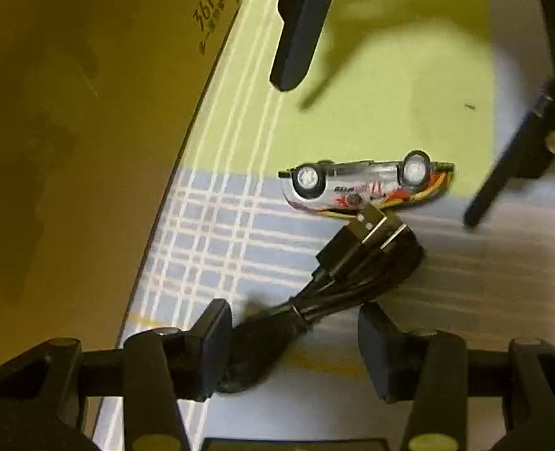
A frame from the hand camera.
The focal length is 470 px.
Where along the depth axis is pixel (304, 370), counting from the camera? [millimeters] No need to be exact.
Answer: Maybe 182mm.
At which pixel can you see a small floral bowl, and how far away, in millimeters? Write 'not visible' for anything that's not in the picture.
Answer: not visible
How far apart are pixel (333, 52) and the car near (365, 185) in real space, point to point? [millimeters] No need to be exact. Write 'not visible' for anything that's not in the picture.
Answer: Just about 90mm.
